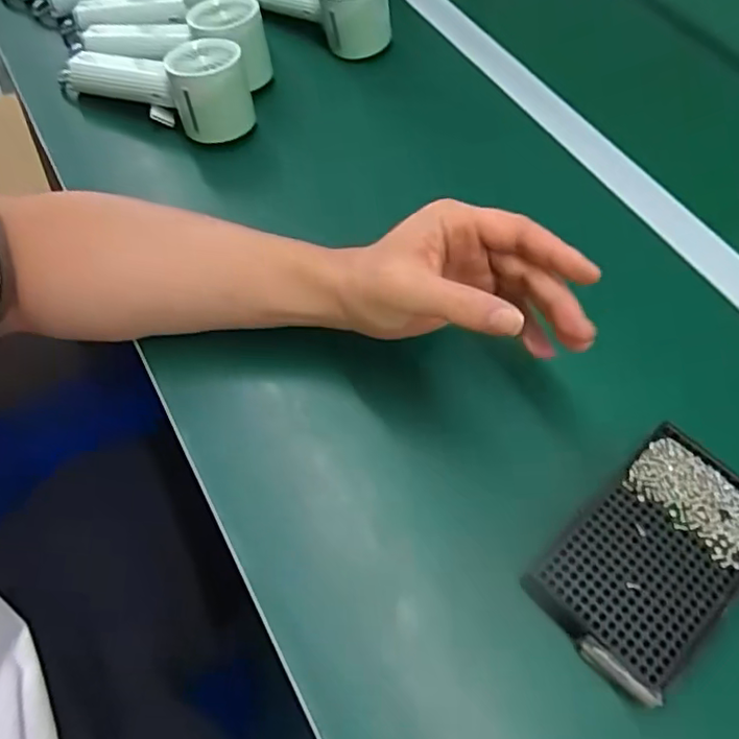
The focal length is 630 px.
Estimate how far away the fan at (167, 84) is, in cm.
54.5
